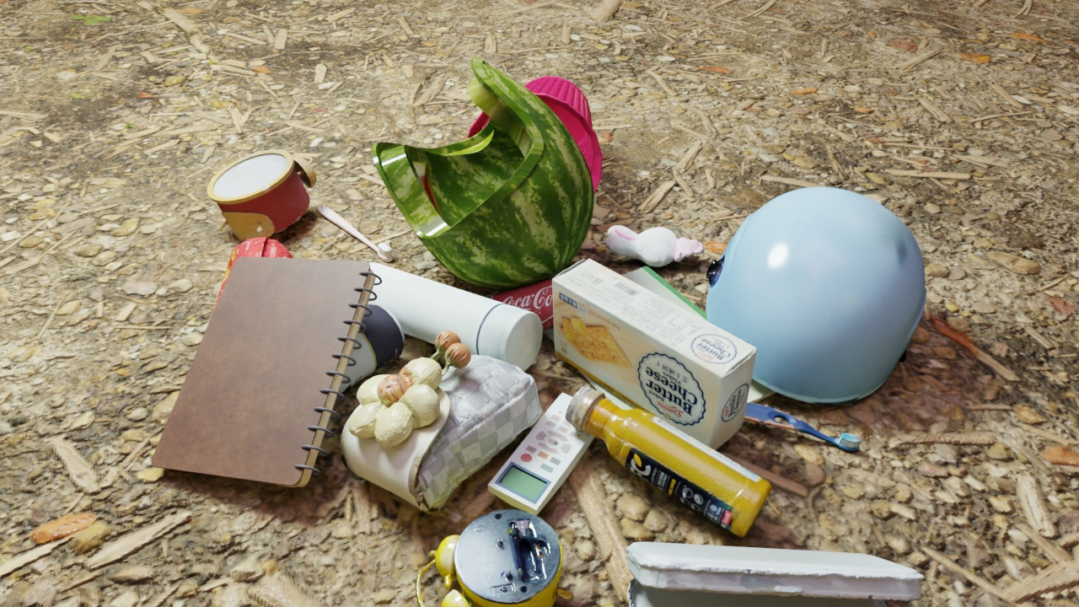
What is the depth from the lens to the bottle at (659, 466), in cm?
68.6
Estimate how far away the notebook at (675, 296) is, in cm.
85.7
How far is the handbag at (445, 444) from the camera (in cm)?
69.8
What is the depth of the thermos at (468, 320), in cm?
83.2
